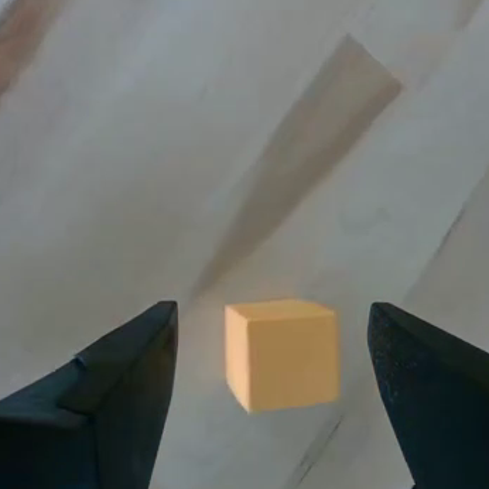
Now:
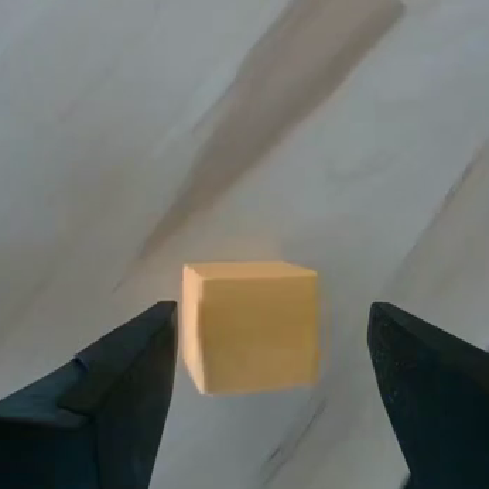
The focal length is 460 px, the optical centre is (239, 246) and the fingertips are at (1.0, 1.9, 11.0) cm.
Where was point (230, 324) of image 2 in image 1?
[268, 354]
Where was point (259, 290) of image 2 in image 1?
[291, 328]
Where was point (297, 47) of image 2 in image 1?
[315, 122]
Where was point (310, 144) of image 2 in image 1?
[327, 201]
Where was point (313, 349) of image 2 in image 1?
[333, 374]
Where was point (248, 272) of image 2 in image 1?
[280, 312]
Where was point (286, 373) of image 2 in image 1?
[311, 393]
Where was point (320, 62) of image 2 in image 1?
[333, 133]
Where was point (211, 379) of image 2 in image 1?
[253, 399]
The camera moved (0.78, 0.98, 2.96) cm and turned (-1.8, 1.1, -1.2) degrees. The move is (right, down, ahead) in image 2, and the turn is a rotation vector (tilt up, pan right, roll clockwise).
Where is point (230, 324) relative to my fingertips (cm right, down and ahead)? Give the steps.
In image 1: (268, 354)
Lens distortion: small
Without the rotation = (268, 354) rotated by (1.8, -1.1, 1.2) degrees = (257, 339)
Disparity in x = 257 - 230 = 27 px
Pixels from centre = 257 - 239 = 18 px
Depth = (focal length * move right - pixels from centre * move ahead) / disparity = (460 * 0.78 - 18 * 2.96) / 27 = (358.8 - 53.28) / 27 = 305.52 / 27 = 11.3 cm
Right of the camera = (x - centre x) * depth / focal length = (230 - 239) * 11.3 / 460 = -0.2 cm
Down from the camera = (y - centre y) * depth / focal length = (324 - 246) * 11.3 / 460 = 1.9 cm
From the fingertips = (right, down, depth) - fingertips = (-0.2, 1.9, 11.3) - (1.0, 1.9, 11.0) = (-1.2, 0.0, 0.3) cm
If I closed now, would that point be between the fingertips? yes
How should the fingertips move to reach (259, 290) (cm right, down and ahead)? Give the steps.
In image 1: (291, 328)
Lens distortion: small
Without the rotation = (291, 328) rotated by (1.8, -1.1, 1.2) degrees = (280, 314)
Disparity in y = 314 - 290 = 24 px
Pixels from centre = 314 - 246 = 68 px
Depth = (focal length * move down - pixels from centre * move ahead) / disparity = (460 * 0.98 - 68 * 2.96) / 24 = (450.8 - 201.28) / 24 = 249.52 / 24 = 10.4 cm
Right of the camera = (x - centre x) * depth / focal length = (259 - 239) * 10.4 / 460 = 0.5 cm
Down from the camera = (y - centre y) * depth / focal length = (290 - 246) * 10.4 / 460 = 1.0 cm
From the fingertips = (right, down, depth) - fingertips = (0.5, 1.0, 10.4) - (1.0, 1.9, 11.0) = (-0.5, -0.9, -0.6) cm
If I closed now, would that point be between the fingertips? maybe
